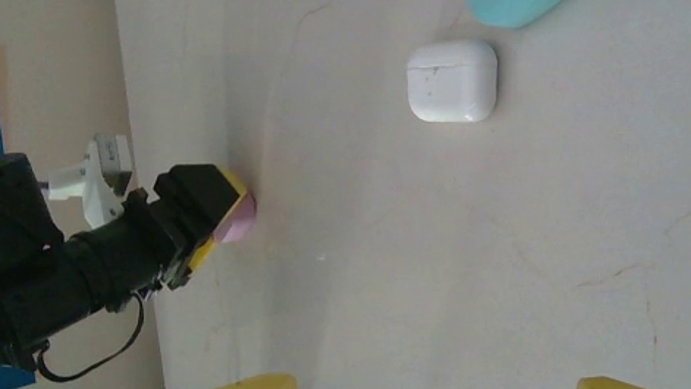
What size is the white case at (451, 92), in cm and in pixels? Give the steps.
Actual size ≈ 4.3 cm
Endpoints: (451, 41), (451, 122)
Size in the image = 122 - 41 = 81 px
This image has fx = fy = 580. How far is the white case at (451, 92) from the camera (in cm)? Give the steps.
Depth = focal length × actual size / size in the image = 580 × 4.3 / 81 = 30.8 cm
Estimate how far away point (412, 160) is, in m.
0.368
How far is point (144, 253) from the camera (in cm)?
42.4
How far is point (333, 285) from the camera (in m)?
0.445
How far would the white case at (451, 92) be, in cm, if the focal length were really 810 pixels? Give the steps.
Depth = focal length × actual size / size in the image = 810 × 4.3 / 81 = 43.0 cm
